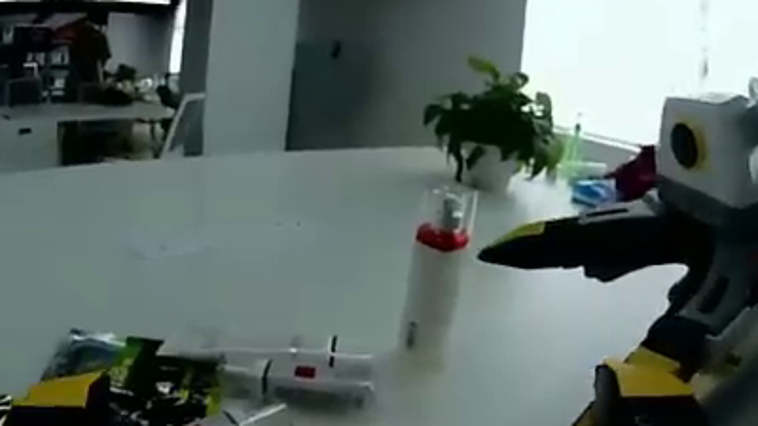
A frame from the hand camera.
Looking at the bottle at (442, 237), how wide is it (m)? 0.040
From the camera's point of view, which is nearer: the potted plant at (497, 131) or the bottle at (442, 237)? bottle
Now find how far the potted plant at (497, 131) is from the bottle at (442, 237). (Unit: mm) 742
